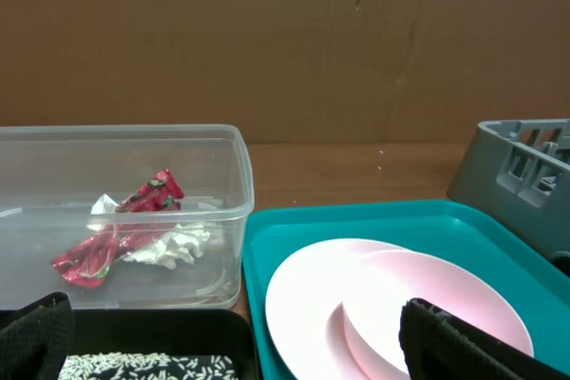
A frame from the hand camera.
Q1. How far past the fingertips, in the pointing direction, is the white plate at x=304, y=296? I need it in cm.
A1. About 15.5 cm along the axis.

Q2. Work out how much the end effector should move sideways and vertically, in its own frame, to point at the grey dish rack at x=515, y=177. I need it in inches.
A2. In the end effector's frame, pointing the fingers straight at the grey dish rack at x=515, y=177 calls for a shift of 12.4 in right and 3.3 in down.

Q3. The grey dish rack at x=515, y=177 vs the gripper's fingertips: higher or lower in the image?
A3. The grey dish rack at x=515, y=177 is higher in the image.

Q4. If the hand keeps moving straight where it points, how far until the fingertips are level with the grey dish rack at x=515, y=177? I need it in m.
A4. 0.283 m ahead.

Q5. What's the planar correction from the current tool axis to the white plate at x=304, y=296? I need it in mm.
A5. The in-plane displacement from the gripper axis to the white plate at x=304, y=296 amounts to 57 mm right and 139 mm down.

